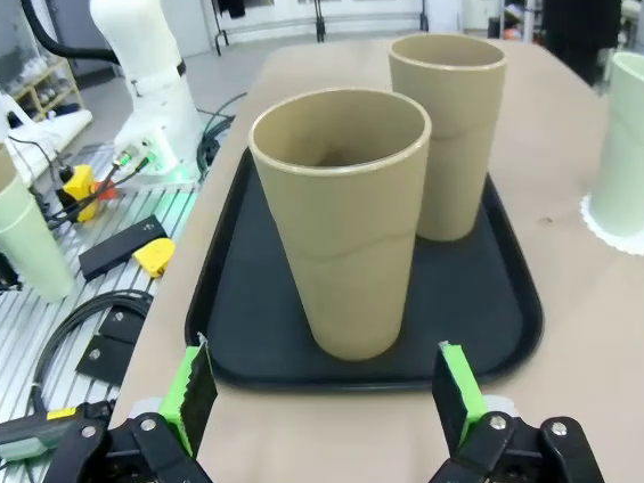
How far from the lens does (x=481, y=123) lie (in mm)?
262

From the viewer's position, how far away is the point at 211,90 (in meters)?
2.925

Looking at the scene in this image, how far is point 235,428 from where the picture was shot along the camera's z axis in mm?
246

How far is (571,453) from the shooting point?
7.5 cm

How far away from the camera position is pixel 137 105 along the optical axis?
67.2cm

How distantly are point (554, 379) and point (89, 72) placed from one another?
503.0cm

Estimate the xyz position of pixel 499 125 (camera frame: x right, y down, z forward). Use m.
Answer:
(0.230, -0.149, 0.485)

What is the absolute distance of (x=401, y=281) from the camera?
0.232 metres

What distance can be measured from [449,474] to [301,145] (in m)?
0.190

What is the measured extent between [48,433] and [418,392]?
0.388 m

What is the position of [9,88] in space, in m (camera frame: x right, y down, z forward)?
(-2.140, -1.058, 2.103)

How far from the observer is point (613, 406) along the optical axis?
21.6cm

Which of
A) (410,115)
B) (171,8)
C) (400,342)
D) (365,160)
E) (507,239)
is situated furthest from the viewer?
(171,8)

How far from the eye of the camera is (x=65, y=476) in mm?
69

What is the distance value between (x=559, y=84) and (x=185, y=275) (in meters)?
0.637

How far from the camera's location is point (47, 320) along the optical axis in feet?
1.701

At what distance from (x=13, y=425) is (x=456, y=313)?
1.590 feet

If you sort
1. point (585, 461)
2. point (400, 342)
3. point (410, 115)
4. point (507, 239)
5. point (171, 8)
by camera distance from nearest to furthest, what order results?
point (585, 461)
point (410, 115)
point (400, 342)
point (507, 239)
point (171, 8)

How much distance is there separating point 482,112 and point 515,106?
1.092ft

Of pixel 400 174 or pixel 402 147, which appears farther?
pixel 402 147

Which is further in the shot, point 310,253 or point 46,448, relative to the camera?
point 46,448

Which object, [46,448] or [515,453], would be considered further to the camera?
[46,448]

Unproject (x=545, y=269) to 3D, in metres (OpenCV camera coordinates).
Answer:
(0.188, 0.023, 0.312)
